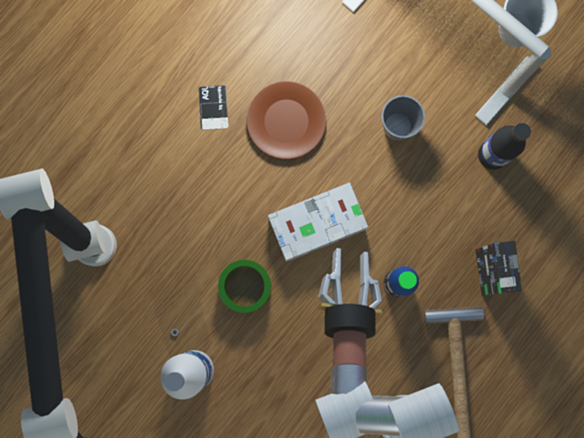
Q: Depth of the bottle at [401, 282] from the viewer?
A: roughly 1.61 meters
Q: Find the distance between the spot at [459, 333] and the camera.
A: roughly 1.74 meters
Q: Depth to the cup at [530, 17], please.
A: roughly 1.65 meters
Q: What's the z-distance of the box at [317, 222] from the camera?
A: roughly 1.73 meters
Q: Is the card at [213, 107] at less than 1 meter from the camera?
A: no
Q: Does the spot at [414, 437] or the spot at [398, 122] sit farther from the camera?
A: the spot at [398, 122]
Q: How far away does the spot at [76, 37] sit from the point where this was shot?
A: roughly 1.83 meters
